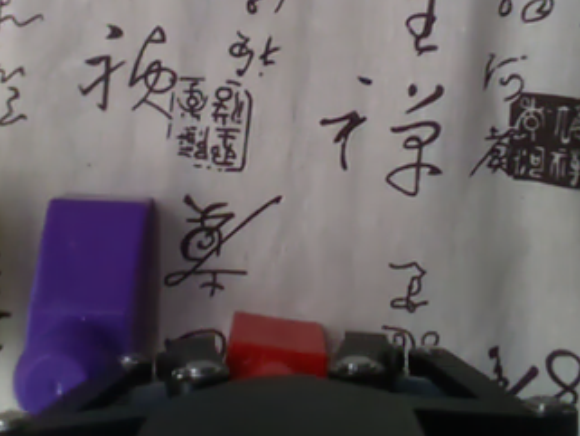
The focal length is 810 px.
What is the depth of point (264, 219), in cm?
28.1
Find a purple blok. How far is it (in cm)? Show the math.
Pixel: (89, 326)
Edges: (32, 295), (149, 318)
Apparent size = sqrt((149 - 32)^2 + (318 - 295)^2) = 119 px
Physical size: about 3.7 cm
Distance from the camera = focal length * physical size / apparent size = 810 * 3.7 / 119 = 25.2 cm
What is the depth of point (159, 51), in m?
0.280
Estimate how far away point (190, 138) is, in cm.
28.1
